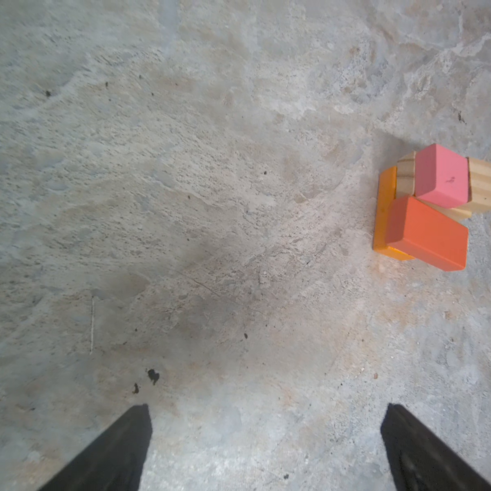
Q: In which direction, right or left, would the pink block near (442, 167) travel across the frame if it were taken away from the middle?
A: Right
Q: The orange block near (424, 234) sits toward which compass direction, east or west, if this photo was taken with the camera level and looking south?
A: West
